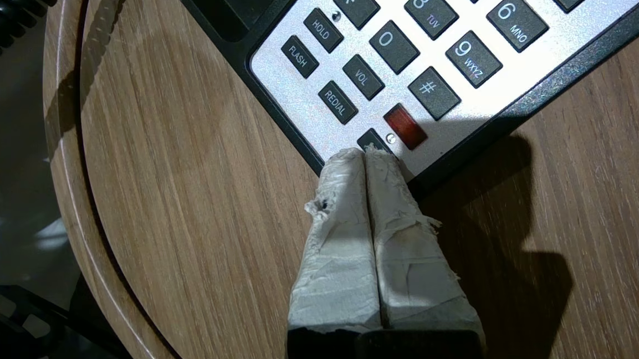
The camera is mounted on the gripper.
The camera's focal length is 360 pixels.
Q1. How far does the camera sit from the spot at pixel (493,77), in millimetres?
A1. The depth is 106 mm.

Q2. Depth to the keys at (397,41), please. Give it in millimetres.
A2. Close to 115 mm.

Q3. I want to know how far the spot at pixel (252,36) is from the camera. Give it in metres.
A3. It's 0.136 m away.

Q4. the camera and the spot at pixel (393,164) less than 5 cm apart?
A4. no

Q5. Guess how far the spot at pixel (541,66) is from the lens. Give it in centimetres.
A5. The depth is 10.0 cm.

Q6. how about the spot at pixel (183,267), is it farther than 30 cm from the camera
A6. no

